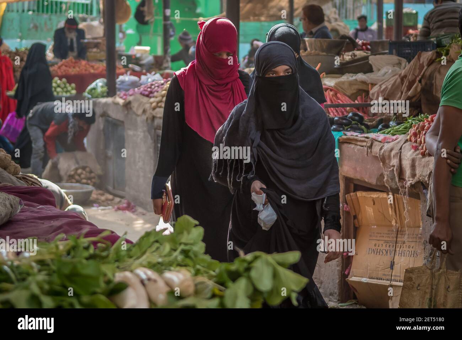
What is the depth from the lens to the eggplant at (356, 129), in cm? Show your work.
Opposite edges: (346, 129), (364, 132)
True size across the line of sight ≈ 15.3 cm
Size in pixels = √((364 − 346)² + (132 − 129)²) = 18 px
Focal length ≈ 590 px
Distance from the camera = focal length × true size ÷ size in pixels = 590 × 15.3 ÷ 18 = 501.5 cm
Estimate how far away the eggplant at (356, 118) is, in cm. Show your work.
Opposite edges: (347, 114), (363, 121)
True size across the line of sight ≈ 14.8 cm
Size in pixels = √((363 − 347)² + (121 − 114)²) = 17 px
Distance from the camera = focal length × true size ÷ size in pixels = 590 × 14.8 ÷ 17 = 513.6 cm
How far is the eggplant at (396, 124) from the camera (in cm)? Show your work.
Opposite edges: (389, 124), (403, 121)
True size across the line of sight ≈ 11.6 cm
Size in pixels = √((403 − 389)² + (124 − 121)²) = 14 px
Distance from the camera = focal length × true size ÷ size in pixels = 590 × 11.6 ÷ 14 = 488.9 cm
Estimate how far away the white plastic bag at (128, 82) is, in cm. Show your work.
Opposite edges: (116, 84), (141, 84)
True size across the line of sight ≈ 36.5 cm
Size in pixels = 141 − 116 = 25 px
Distance from the camera = focal length × true size ÷ size in pixels = 590 × 36.5 ÷ 25 = 861.4 cm
